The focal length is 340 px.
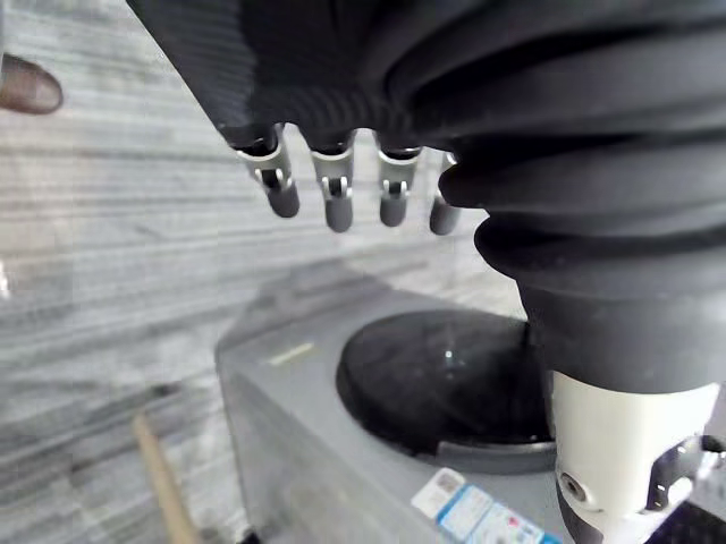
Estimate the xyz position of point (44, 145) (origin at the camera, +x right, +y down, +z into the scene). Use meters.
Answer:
(-0.467, -0.196, 0.487)

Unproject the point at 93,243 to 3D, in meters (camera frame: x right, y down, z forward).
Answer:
(-0.443, -0.063, 0.548)

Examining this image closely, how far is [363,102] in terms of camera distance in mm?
73

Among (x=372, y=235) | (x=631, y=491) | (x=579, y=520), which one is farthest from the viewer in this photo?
(x=372, y=235)

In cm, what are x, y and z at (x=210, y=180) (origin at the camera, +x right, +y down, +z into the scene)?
(-30.4, -19.2, 64.9)

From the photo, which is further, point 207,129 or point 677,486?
point 207,129

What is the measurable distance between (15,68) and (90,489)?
2.183 feet

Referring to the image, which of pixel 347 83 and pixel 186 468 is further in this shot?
pixel 186 468

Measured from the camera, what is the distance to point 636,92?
36 millimetres

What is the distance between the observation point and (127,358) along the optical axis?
0.611 m

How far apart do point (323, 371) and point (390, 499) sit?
270mm

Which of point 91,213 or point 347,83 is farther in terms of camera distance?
point 91,213

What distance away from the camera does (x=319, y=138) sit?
98 mm

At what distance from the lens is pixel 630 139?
0.129ft

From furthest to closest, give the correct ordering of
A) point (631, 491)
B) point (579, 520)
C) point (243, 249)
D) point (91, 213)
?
point (243, 249), point (91, 213), point (579, 520), point (631, 491)

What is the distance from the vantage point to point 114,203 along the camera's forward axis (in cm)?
55.6

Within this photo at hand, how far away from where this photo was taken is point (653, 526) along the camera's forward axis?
70mm

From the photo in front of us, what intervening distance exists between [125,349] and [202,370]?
0.146 meters

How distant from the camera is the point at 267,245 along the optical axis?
0.754 meters

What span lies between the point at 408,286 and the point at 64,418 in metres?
0.878

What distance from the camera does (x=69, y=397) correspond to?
564 millimetres

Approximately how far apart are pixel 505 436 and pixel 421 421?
10.1cm

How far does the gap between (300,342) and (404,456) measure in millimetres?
366
